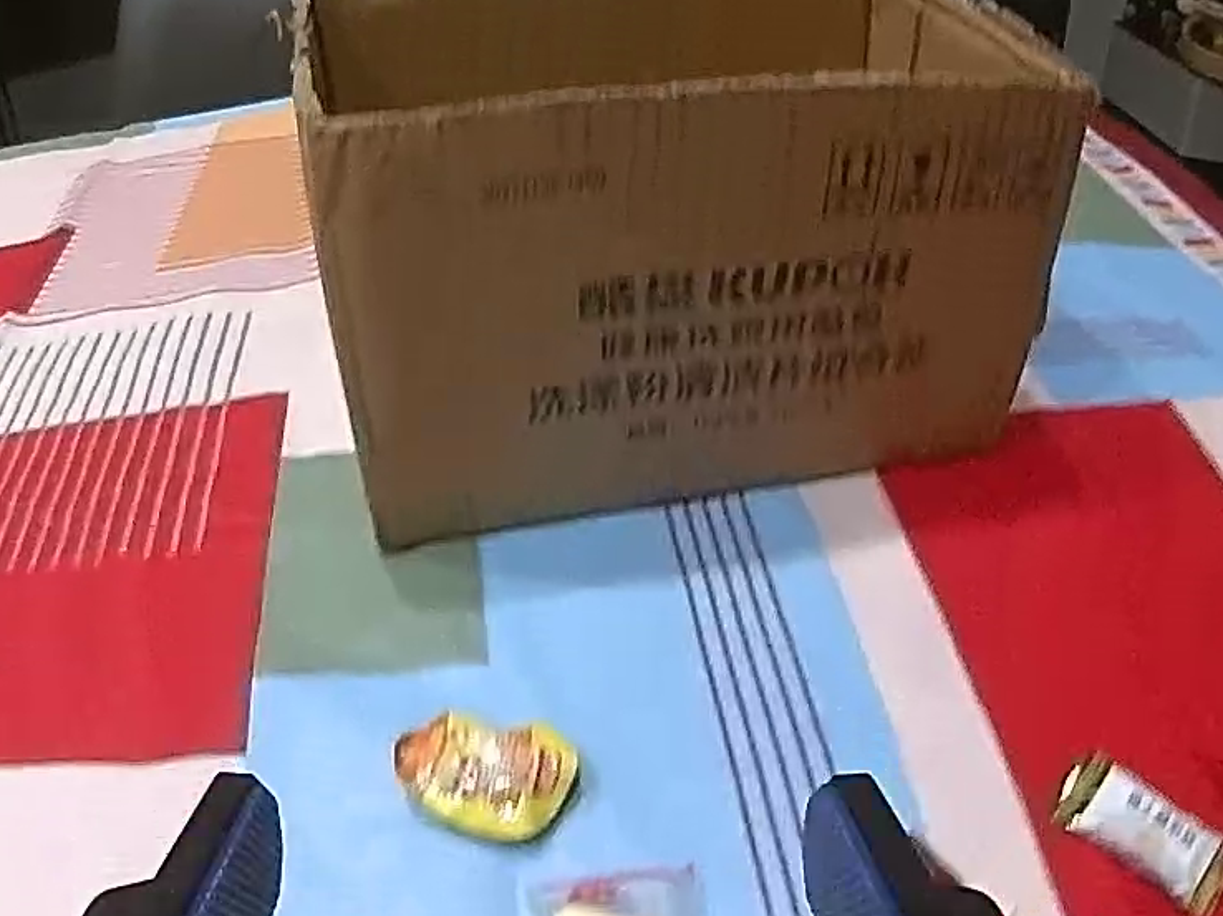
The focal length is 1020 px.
### Compare the true physical dimensions of the yellow snack at (493, 784) and the cardboard box at (650, 231). Which is smaller?
The yellow snack

### If the yellow snack at (493, 784) were slid to the cardboard box at (650, 231), which way would it move in the image, down or up?
Up

